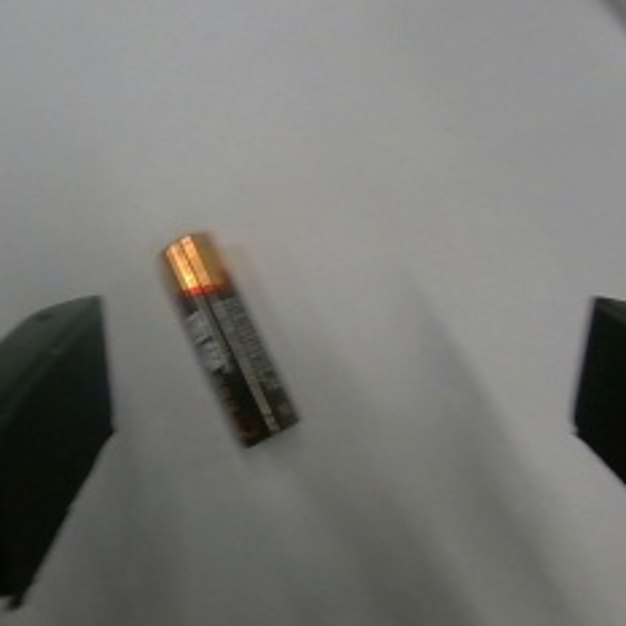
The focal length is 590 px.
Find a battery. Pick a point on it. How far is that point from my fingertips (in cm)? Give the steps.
Where the fingertips would meet: pixel (332, 337), depth ≈ 11.2 cm
Battery: pixel (235, 355), depth ≈ 12.6 cm
Forward = object depth - fingertip depth = 12.6 - 11.2 = 1.4 cm
Right of the fingertips ≈ -2.0 cm
Down from the fingertips ≈ 0.5 cm
Straight-line distance = √(forward² + right² + down²) = √(1.4² + (-2.0)² + 0.5²) = 2.5 cm
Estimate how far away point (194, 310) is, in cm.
12.9
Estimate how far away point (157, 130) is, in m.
0.155
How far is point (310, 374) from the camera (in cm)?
13.9
